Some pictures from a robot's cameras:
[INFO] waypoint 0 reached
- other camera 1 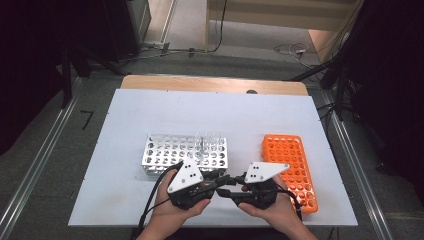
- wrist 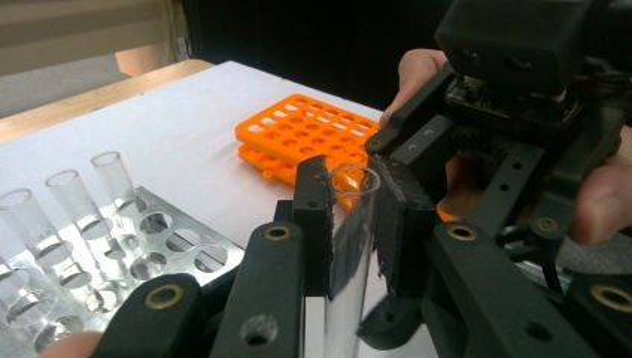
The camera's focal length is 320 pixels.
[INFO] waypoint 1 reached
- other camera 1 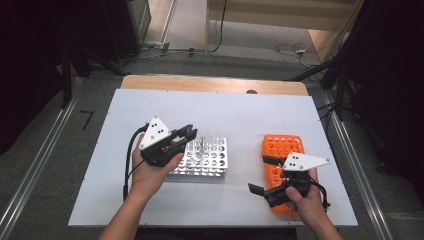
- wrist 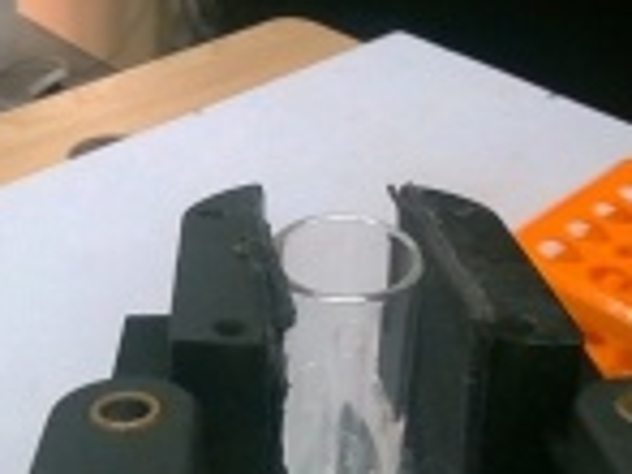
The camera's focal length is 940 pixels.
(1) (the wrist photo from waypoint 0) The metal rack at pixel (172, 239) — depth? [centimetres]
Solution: 19.5
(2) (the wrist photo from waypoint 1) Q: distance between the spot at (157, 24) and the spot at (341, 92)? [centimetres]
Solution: 140.1
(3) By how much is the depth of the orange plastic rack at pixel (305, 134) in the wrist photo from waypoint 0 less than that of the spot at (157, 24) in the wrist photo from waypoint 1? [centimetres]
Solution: 155.0
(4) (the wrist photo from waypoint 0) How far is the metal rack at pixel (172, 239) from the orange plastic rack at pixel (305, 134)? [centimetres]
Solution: 19.6
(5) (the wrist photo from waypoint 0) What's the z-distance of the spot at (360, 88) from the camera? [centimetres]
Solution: 117.9
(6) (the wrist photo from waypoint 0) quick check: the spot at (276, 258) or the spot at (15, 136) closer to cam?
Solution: spot at (276, 258)
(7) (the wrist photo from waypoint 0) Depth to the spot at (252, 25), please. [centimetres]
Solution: 135.4
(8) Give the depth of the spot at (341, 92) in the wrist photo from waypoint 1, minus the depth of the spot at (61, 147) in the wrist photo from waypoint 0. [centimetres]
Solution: 22.1
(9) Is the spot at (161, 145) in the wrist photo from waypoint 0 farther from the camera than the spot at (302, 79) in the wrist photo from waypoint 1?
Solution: Nope
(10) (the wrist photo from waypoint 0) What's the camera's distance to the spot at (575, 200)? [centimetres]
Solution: 10.8
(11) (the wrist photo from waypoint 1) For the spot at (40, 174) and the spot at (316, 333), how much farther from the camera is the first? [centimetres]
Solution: 39.0
